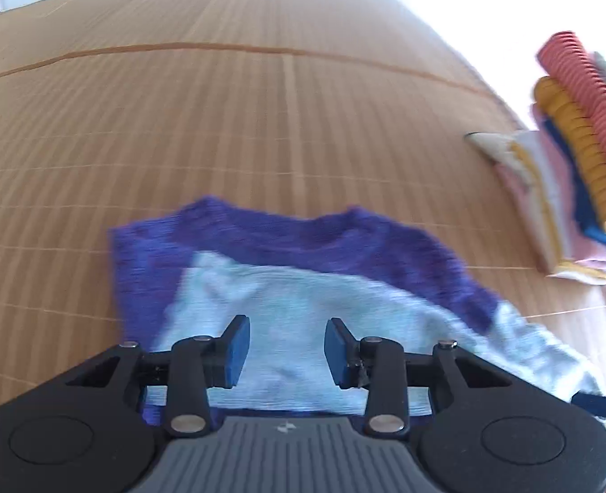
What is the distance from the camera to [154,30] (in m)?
0.517

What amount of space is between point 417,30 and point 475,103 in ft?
1.474

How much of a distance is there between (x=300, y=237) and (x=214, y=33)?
49.1cm

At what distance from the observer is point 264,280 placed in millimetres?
248

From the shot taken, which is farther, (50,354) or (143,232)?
(143,232)

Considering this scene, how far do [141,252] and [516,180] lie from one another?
0.459 meters

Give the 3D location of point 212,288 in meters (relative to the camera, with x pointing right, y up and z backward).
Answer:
(-0.067, -0.031, -0.240)

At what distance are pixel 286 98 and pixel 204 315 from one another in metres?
0.308

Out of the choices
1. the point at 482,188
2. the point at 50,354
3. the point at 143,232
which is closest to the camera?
the point at 50,354

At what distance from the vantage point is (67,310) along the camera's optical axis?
210 mm

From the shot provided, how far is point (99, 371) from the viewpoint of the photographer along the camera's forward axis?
79 mm

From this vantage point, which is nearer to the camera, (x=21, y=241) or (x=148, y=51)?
(x=21, y=241)

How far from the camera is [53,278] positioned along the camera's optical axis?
221 millimetres

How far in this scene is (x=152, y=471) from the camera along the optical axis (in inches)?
1.81

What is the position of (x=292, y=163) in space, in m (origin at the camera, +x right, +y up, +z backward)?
(-0.010, 0.086, -0.336)

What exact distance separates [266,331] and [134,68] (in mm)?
461

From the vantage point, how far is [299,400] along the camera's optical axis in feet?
0.667

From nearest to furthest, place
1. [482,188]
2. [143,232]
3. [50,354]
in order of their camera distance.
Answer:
[50,354], [143,232], [482,188]

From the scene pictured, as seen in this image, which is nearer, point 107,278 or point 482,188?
point 107,278

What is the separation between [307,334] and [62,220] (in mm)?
246

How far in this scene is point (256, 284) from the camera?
0.246 metres

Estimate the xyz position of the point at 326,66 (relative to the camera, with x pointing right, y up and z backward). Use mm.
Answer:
(41, 299, -496)

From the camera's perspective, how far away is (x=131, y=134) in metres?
0.328
